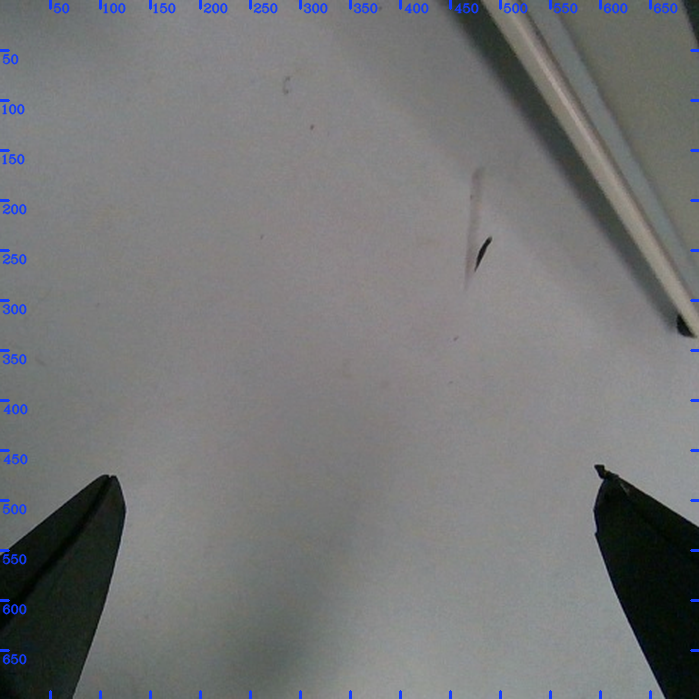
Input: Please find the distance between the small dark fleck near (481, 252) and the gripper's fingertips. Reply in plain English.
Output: Distance from the fingertips to the small dark fleck near (481, 252): 14.0 cm.
